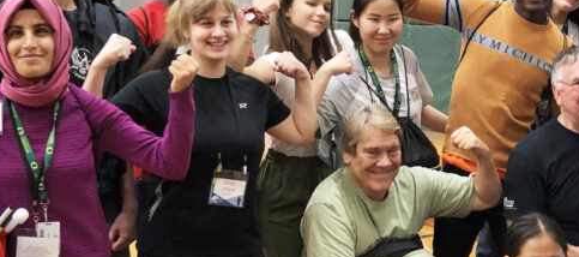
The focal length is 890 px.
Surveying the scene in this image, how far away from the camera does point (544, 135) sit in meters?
2.61

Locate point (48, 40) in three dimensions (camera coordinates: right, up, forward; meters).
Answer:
(-0.54, 0.20, 2.08)

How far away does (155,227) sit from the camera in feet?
8.04

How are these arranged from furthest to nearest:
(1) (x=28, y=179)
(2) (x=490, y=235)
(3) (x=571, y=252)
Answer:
(2) (x=490, y=235) > (3) (x=571, y=252) > (1) (x=28, y=179)

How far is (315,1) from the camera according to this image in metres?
2.82

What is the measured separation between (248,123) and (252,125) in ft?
0.04

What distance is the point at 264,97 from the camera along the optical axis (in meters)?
2.52

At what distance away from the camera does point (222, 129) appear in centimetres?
240

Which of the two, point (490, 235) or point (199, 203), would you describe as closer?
point (199, 203)

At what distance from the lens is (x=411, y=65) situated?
2.98m

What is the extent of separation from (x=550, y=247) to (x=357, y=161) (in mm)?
701

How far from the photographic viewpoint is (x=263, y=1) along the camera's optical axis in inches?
112

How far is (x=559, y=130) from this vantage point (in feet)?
8.54

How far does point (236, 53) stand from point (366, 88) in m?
0.48

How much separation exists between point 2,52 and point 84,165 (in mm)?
306

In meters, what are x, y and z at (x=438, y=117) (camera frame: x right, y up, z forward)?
(0.54, 0.04, 3.19)

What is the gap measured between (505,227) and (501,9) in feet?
2.47

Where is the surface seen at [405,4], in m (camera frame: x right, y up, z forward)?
(0.41, 0.44, 3.13)

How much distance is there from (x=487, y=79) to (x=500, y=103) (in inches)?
3.7

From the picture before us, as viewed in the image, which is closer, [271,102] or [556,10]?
[271,102]

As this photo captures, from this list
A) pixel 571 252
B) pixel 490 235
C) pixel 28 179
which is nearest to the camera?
pixel 28 179

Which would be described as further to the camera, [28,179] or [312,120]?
[312,120]

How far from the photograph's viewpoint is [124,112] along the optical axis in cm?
236
